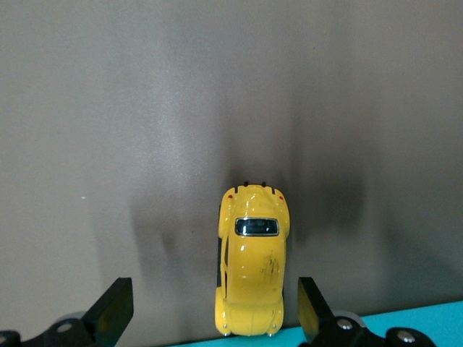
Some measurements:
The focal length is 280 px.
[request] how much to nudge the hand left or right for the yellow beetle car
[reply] right by 2.3 centimetres
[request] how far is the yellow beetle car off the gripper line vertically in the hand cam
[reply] up by 4.0 centimetres
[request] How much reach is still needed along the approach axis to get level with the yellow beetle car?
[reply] 0.5 centimetres
